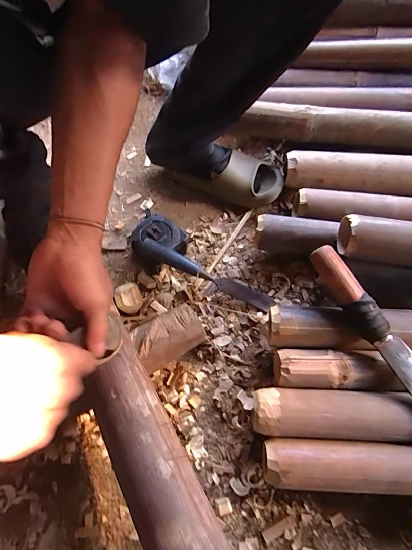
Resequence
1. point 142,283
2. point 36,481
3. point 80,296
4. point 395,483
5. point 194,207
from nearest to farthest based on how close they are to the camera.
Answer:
1. point 80,296
2. point 395,483
3. point 36,481
4. point 142,283
5. point 194,207

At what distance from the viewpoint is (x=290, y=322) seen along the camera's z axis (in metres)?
0.421

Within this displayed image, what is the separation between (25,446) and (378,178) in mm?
611

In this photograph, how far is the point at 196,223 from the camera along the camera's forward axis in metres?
0.598

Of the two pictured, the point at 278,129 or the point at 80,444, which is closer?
the point at 80,444

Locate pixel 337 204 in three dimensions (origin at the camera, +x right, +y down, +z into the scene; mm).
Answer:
(213, -114, 512)

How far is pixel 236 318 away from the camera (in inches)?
19.75

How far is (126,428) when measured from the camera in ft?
1.055

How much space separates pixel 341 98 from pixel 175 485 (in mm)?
734

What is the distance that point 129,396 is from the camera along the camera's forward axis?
0.340 metres

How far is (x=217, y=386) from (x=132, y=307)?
7.20 inches

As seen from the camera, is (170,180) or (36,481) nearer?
(36,481)

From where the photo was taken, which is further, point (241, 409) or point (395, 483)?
point (241, 409)

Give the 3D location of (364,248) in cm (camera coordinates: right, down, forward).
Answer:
(21.7, -3.6, 43.3)

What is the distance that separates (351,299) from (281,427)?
0.588 ft

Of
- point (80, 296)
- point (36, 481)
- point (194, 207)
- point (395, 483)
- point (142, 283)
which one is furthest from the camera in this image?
point (194, 207)

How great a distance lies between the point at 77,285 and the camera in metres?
0.298

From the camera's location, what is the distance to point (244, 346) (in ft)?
1.577

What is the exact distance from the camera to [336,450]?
35.6 cm

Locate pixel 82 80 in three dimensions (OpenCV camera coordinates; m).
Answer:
(-0.113, -0.178, 0.290)

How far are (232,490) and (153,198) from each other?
49.6 cm

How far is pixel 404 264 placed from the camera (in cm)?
44.5

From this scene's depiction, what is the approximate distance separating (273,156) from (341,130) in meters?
0.136
